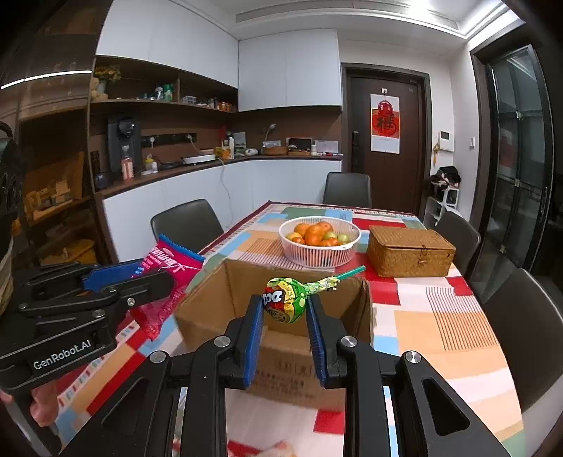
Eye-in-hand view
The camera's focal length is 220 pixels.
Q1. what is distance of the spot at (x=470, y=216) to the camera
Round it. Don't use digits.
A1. one hundred thirty-seven centimetres

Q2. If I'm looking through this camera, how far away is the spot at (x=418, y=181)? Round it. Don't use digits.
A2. two hundred four centimetres

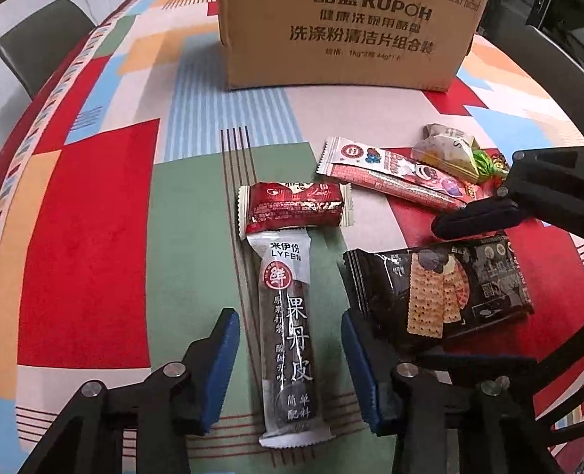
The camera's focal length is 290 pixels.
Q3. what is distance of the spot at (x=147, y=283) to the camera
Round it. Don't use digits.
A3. fourteen centimetres

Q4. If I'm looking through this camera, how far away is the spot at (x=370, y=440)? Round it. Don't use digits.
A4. eleven centimetres

